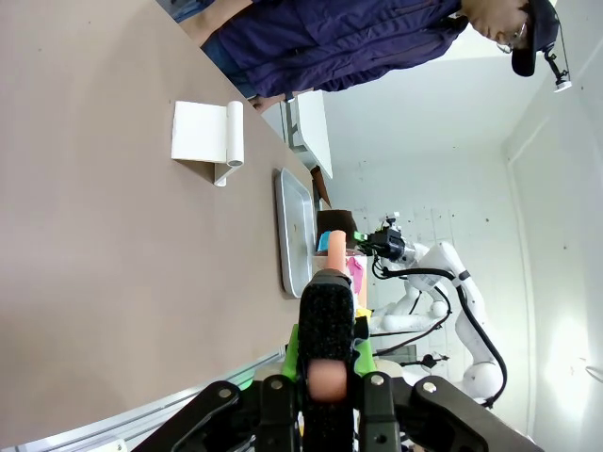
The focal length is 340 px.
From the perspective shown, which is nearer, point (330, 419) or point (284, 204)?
point (330, 419)

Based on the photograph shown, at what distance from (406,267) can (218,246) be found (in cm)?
74.1

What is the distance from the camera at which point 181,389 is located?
0.412m

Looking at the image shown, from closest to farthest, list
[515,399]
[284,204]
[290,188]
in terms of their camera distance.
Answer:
[284,204]
[290,188]
[515,399]

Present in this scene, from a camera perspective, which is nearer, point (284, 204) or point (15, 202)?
point (15, 202)

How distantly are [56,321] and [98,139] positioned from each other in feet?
0.679

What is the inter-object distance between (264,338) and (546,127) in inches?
114.65

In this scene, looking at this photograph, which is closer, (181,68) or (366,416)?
(366,416)

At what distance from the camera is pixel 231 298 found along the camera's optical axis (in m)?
0.588

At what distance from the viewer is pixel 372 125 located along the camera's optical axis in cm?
311.9

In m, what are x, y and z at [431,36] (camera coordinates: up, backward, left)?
(0.537, -0.789, -0.356)

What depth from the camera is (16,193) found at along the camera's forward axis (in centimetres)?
22.8

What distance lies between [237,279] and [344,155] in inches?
126.87

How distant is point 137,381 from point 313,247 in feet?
2.706

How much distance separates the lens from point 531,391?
2702mm

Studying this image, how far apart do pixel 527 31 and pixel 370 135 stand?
267.4 centimetres

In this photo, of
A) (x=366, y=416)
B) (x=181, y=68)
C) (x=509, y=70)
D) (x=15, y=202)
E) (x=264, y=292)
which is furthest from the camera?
(x=509, y=70)

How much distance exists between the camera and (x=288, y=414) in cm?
8.6

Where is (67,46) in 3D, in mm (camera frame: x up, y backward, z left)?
(209, -280, 265)

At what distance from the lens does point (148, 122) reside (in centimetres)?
42.5

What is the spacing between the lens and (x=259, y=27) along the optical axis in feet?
2.281

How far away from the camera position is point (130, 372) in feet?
1.096

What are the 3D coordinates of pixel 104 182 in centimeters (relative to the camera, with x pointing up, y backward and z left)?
(5.6, -34.2, 22.5)
